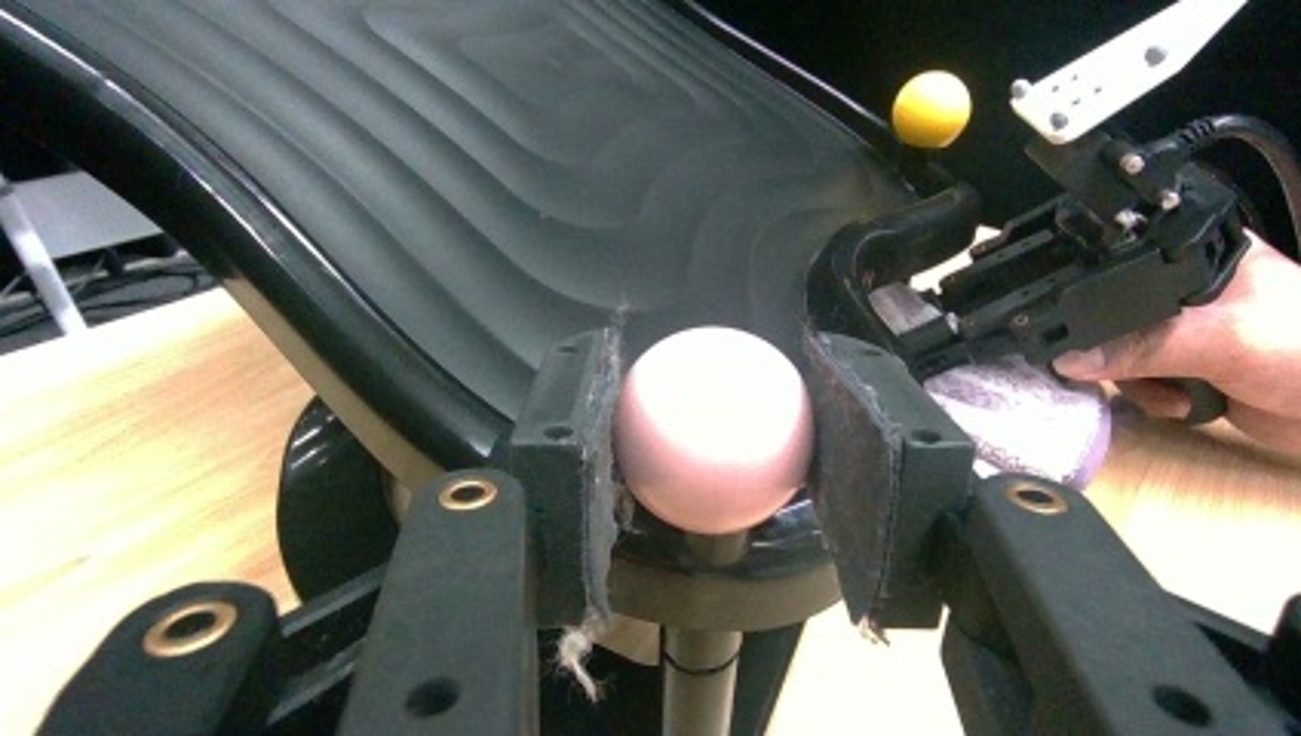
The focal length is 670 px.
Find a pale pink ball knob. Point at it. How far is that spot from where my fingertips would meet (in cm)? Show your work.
Where the fingertips would meet: at (707, 413), depth ≈ 11.4 cm
Pale pink ball knob: at (713, 430), depth ≈ 9.0 cm
Ahead = object depth - fingertip depth = 9.0 - 11.4 = -2.4 cm
Right of the fingertips ≈ -0.1 cm
Down from the fingertips ≈ 0.1 cm
Straight-line distance = sqrt(ahead^2 + right^2 + down^2) = sqrt((-2.4)^2 + (-0.1)^2 + 0.1^2) = 2.4 cm
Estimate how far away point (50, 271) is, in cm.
128.8
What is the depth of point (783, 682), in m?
0.205
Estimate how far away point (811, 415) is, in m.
0.098
